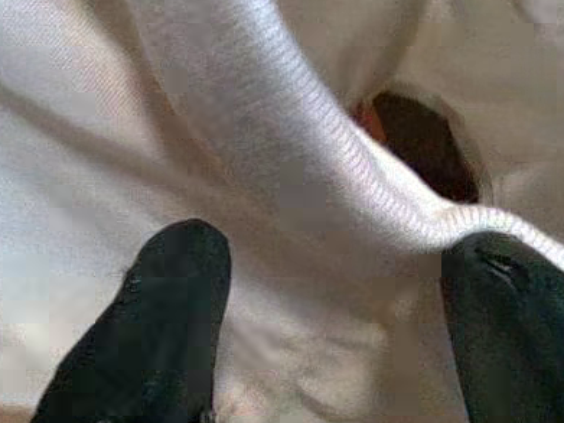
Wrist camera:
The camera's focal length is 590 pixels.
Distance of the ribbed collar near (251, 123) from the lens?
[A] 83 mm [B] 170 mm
A
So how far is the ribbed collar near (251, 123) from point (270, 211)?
18 mm
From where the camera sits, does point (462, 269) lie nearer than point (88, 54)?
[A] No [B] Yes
B
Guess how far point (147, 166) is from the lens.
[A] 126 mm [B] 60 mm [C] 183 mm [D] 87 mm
A
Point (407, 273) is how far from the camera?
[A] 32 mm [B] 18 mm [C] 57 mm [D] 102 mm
D
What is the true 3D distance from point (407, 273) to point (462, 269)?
15 mm
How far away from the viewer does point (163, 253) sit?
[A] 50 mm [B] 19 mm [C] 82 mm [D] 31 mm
C
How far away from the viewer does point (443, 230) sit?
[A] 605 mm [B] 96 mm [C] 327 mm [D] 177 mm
B
